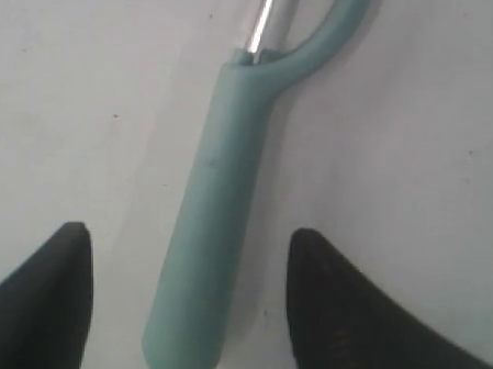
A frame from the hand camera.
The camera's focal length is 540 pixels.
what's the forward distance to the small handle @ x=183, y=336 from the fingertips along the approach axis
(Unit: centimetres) ~2.5 centimetres
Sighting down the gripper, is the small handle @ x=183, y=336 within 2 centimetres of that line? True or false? False
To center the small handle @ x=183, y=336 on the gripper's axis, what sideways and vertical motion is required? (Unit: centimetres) Left: 0.1 centimetres, then down: 4.0 centimetres
